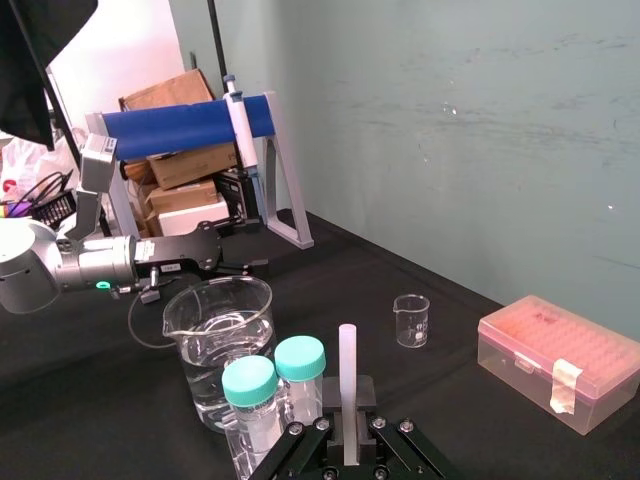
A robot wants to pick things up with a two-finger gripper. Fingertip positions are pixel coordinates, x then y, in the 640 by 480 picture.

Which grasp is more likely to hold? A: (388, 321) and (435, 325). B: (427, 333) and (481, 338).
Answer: A

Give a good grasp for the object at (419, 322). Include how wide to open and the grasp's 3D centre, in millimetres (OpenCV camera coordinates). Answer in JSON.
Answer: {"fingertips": [[385, 323], [438, 325]], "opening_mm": 60, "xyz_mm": [101, 90, 455]}

